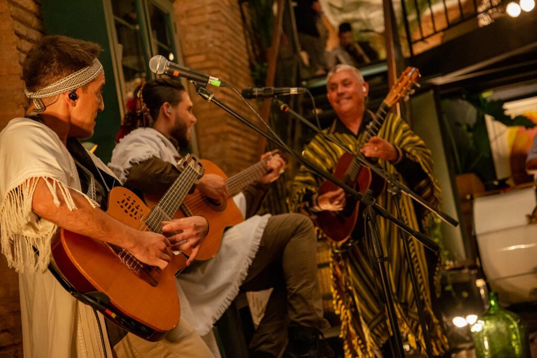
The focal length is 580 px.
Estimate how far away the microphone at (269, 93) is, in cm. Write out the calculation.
Edges: (241, 93), (306, 91)
True size parallel to the image plane ≈ 27.2 cm
Apparent size = √((306 - 241)² + (93 - 91)²) = 65 px
Depth = focal length × true size / apparent size = 580 × 27.2 / 65 = 242.7 cm
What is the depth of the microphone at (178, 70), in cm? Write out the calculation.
Edges: (149, 60), (224, 85)
True size parallel to the image plane ≈ 28.6 cm
Apparent size = √((224 - 149)² + (85 - 60)²) = 79 px
Depth = focal length × true size / apparent size = 580 × 28.6 / 79 = 210.0 cm
